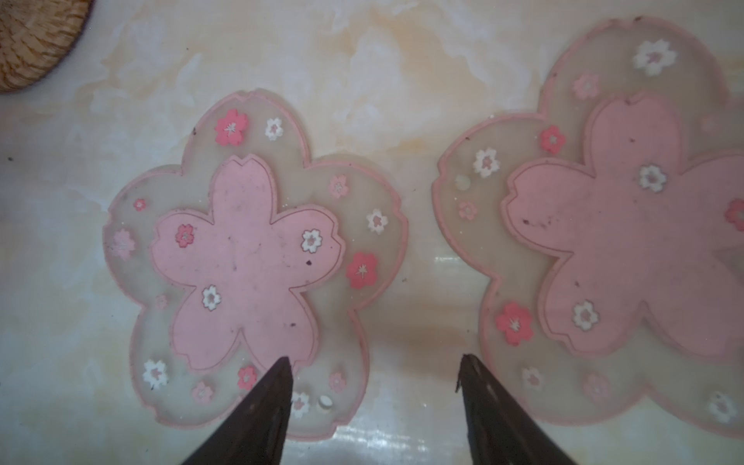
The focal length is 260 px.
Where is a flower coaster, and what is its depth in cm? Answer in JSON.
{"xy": [590, 194], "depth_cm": 10.7}
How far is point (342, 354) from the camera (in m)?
0.119
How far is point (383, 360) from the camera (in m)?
0.116
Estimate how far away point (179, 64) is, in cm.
13.7
